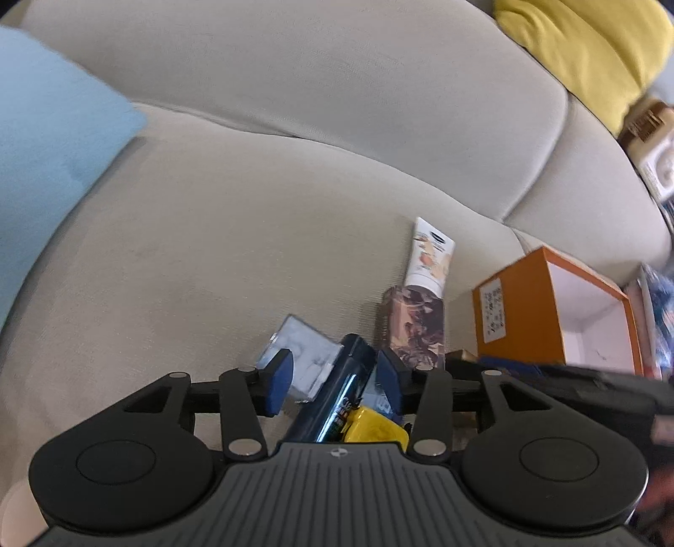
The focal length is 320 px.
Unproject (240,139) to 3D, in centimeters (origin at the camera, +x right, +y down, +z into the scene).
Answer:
(-12.0, -15.9, 31.3)

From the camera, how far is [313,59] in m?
0.31

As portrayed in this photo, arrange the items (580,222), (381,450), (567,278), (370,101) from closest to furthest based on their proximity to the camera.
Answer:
(381,450) → (567,278) → (370,101) → (580,222)

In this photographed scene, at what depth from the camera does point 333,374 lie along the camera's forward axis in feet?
0.68

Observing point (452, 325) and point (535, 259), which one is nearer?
point (535, 259)

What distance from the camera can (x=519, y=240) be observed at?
483mm

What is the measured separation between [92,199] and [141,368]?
0.16 m

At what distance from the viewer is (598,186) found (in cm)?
46.1

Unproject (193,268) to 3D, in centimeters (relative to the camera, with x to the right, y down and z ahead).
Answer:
(-12.2, -0.8, 22.6)

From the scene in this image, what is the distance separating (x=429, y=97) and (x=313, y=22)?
18.0cm

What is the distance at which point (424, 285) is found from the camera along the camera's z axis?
0.922 feet

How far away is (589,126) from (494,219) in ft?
0.94

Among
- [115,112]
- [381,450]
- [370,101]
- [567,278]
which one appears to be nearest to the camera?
[381,450]

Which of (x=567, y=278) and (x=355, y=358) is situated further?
(x=567, y=278)

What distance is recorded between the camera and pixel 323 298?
0.26 m

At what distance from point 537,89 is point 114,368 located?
61.3 cm

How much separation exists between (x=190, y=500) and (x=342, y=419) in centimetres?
17.0

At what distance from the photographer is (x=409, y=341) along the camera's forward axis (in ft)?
0.78

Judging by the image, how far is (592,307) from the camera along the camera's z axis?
36.9 cm

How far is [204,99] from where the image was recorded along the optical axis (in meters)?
0.32

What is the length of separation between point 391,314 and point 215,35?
377 mm

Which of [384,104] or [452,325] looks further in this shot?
[384,104]

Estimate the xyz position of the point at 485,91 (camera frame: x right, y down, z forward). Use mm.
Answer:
(197, -264, 347)
